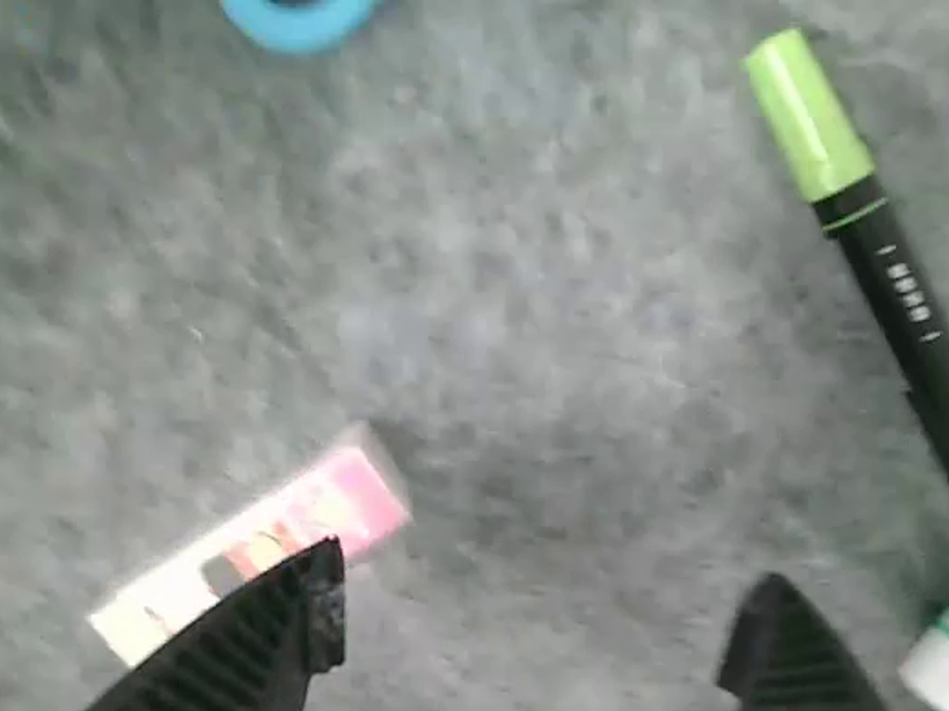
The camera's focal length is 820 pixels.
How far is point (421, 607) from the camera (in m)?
0.161
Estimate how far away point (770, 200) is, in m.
0.138
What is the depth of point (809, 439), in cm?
15.1
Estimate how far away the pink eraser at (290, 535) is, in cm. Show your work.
True span ≈ 6.5 cm
Opposite edges: (118, 657), (392, 465)
Apparent span = √((392 - 118)² + (657 - 465)²) = 335 px
Distance = focal length · true span / apparent span = 820 · 6.5 / 335 = 15.9 cm
